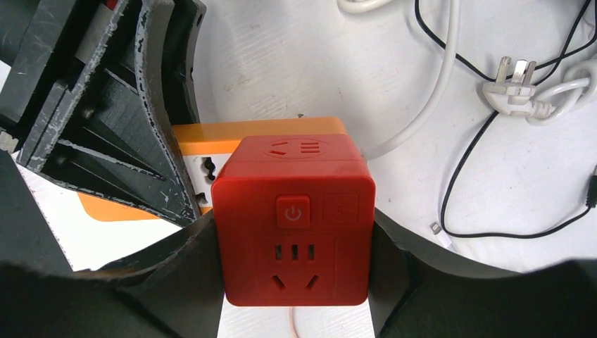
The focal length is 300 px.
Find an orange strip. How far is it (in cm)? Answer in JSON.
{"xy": [211, 137], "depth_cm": 14.9}
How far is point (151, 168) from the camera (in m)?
0.147
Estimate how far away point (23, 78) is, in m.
0.115
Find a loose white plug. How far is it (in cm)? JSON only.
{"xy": [517, 88], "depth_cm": 21.3}
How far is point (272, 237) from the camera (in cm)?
10.4
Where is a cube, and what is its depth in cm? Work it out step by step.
Location: (293, 218)
Opposite edges: (215, 220), (373, 220)
Size in pixels = 373 - 215 = 158 px
Real size: about 5.4 cm
Depth = focal length * real size / size in pixels = 300 * 5.4 / 158 = 10.3 cm
